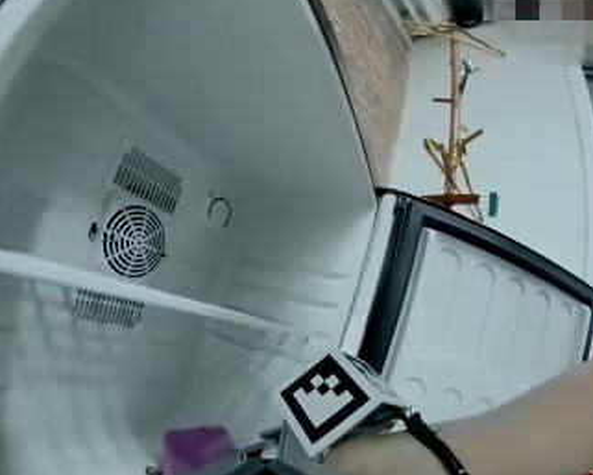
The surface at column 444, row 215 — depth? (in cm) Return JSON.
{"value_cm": 36.9}
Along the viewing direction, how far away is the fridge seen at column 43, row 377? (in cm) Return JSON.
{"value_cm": 18.8}
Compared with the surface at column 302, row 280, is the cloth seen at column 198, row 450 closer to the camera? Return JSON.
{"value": true}
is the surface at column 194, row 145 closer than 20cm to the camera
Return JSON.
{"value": false}
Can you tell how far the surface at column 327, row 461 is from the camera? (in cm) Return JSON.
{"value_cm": 14.9}
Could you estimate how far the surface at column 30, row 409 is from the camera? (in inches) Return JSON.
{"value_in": 6.6}
